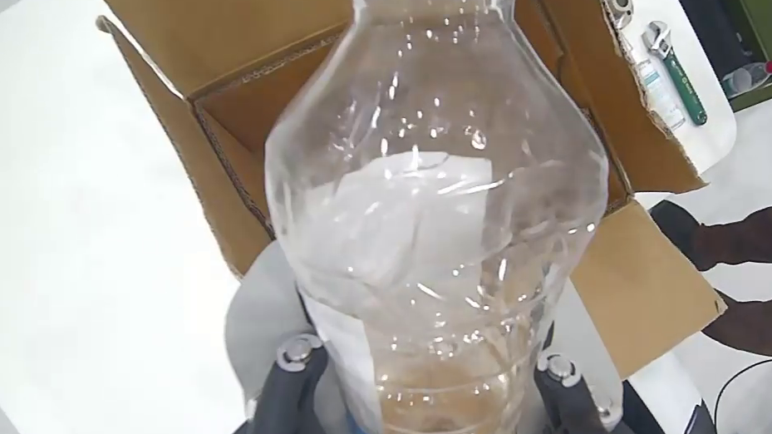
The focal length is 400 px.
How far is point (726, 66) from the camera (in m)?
1.106
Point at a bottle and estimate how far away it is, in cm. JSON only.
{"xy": [750, 76], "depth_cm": 98.0}
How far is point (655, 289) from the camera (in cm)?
30.9
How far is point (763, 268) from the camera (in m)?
1.275
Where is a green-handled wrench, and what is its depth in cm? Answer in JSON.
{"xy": [658, 33], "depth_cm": 52.7}
